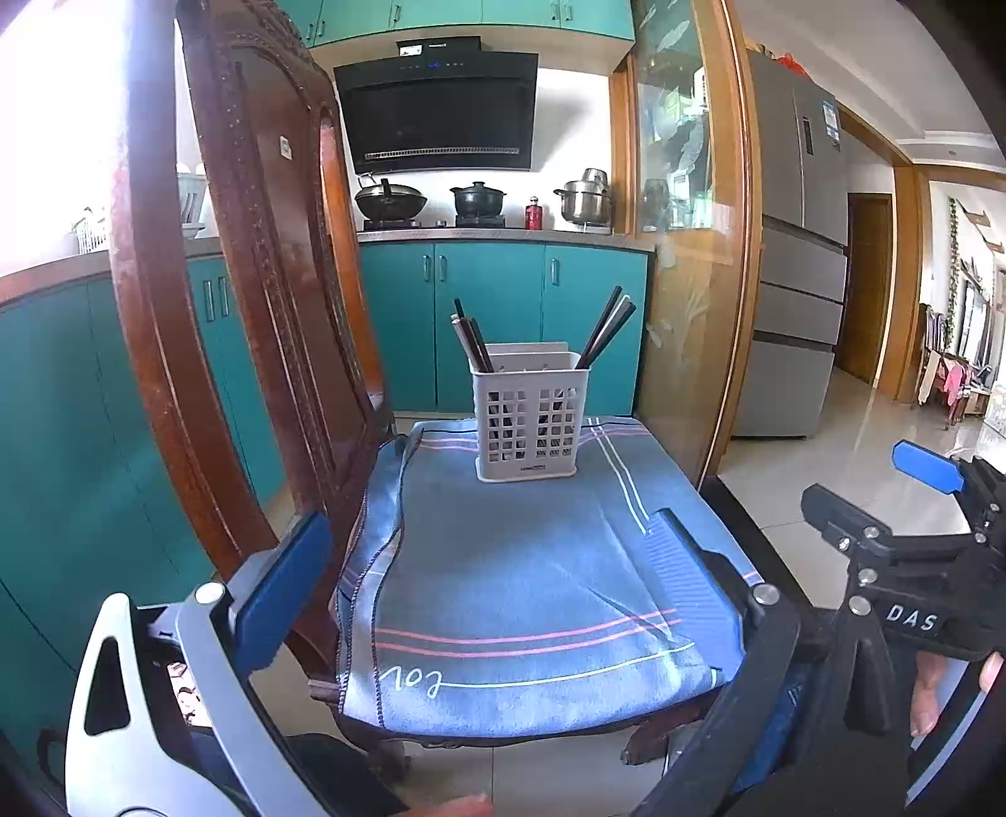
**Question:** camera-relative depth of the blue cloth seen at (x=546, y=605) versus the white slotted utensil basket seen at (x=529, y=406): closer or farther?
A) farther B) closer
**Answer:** B

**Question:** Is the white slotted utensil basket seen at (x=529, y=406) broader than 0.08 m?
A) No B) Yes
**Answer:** B

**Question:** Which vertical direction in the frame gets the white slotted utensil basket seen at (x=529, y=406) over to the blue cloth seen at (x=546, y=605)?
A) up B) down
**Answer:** B

